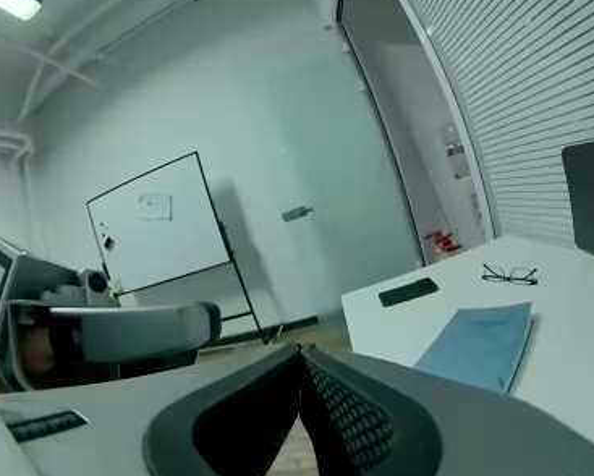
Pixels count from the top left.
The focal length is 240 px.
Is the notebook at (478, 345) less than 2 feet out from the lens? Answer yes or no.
yes

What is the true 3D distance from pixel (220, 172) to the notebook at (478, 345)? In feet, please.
6.7

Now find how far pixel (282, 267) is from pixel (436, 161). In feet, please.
5.2

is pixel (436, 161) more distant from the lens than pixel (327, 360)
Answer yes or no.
yes

